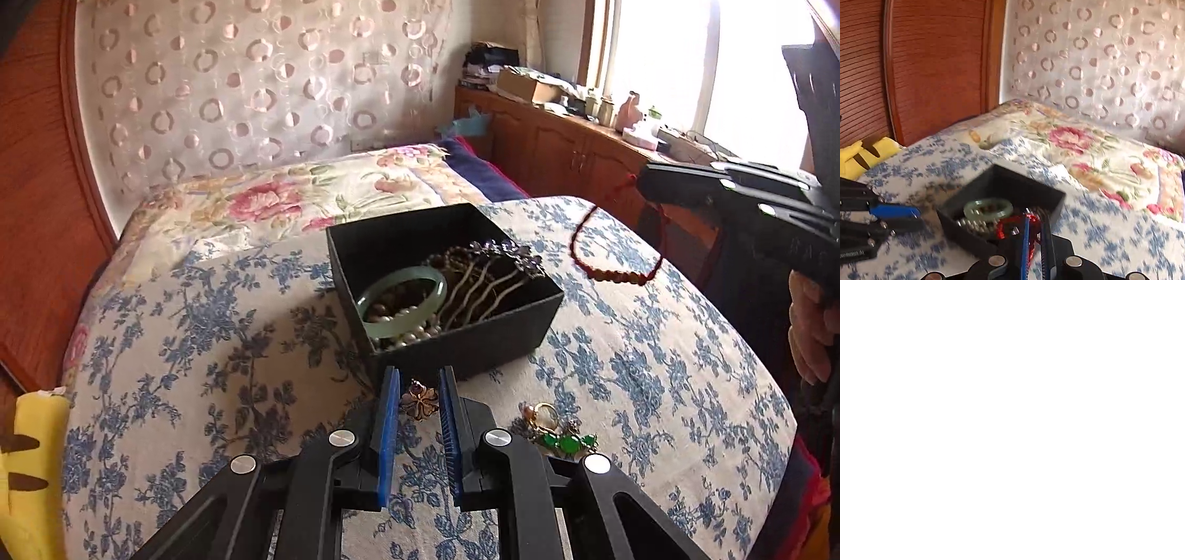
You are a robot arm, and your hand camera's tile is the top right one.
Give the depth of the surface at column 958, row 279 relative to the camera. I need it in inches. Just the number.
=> 2.6
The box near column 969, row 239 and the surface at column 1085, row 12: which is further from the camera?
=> surface at column 1085, row 12
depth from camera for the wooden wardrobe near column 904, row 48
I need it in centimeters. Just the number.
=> 80.9
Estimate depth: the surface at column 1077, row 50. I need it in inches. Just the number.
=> 72.7
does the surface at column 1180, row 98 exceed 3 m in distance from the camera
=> No
